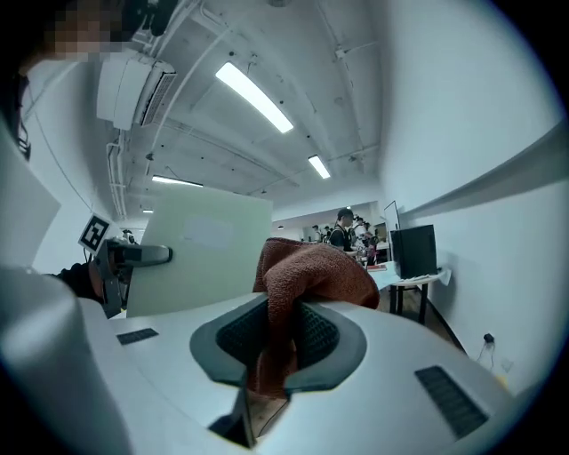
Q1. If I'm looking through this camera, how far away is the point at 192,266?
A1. 19 cm.

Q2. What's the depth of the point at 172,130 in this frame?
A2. 189 cm.

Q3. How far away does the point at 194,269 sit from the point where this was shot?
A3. 19 cm.

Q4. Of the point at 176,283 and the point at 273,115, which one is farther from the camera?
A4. The point at 273,115.

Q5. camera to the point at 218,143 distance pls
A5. 249 cm.

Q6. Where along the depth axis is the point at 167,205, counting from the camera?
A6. 20 cm.

